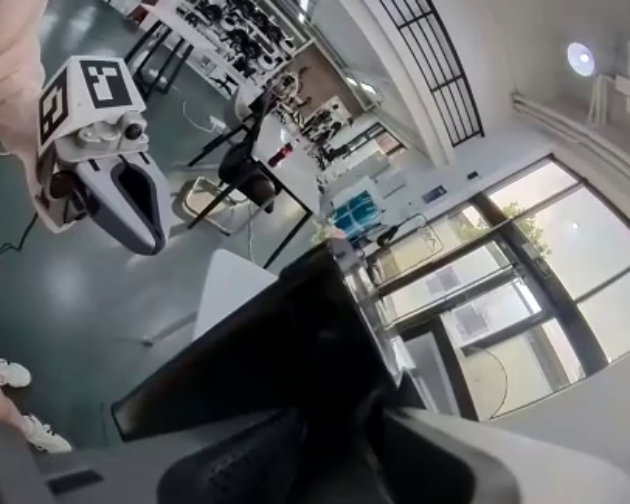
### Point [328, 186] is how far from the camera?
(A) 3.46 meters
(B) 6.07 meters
(B) 6.07 meters

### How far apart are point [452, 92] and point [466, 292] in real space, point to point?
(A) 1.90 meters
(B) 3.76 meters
(B) 3.76 meters

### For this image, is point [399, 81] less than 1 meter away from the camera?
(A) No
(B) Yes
(A) No

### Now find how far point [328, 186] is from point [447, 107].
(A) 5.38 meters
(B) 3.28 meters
(B) 3.28 meters

